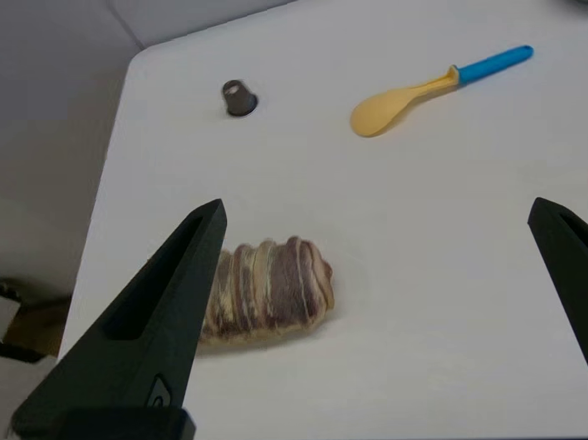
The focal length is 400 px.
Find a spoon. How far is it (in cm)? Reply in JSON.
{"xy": [376, 111], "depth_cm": 36.0}
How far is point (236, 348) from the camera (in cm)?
28.6
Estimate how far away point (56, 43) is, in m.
0.501
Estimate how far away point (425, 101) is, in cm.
36.3
